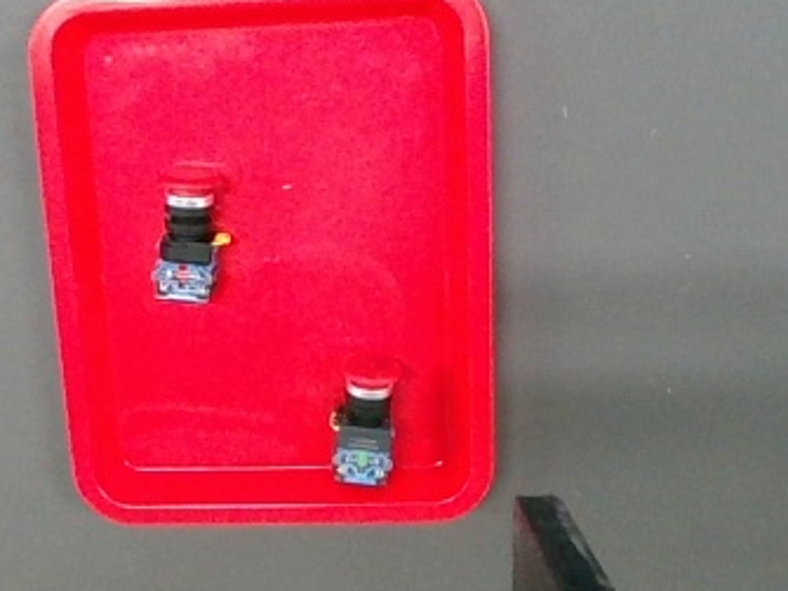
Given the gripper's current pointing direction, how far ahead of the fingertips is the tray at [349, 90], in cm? 39.6 centimeters
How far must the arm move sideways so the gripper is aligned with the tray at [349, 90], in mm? 34 millimeters right
